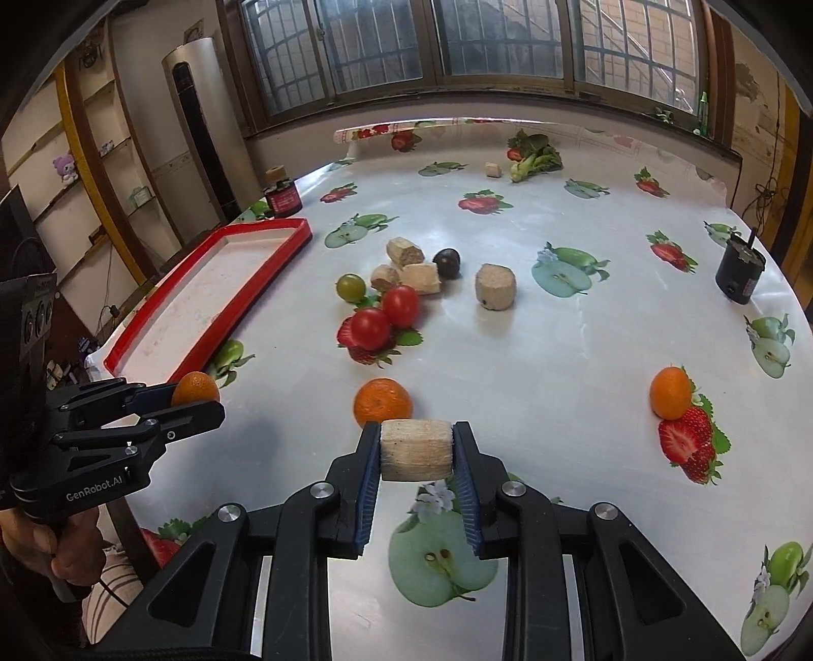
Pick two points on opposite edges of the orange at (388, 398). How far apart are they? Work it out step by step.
Physical size: about 3.4 cm
Opposite edges: (353, 405), (409, 395)
Apparent size = sqrt((409 - 353)^2 + (405 - 395)^2) = 57 px
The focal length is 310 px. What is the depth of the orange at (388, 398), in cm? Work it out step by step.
Depth = focal length * physical size / apparent size = 310 * 3.4 / 57 = 18.5 cm
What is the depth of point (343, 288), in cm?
27.6
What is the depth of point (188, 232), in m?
1.693
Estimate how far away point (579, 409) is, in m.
0.186
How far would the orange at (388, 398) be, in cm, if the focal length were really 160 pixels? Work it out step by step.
Depth = focal length * physical size / apparent size = 160 * 3.4 / 57 = 9.5 cm
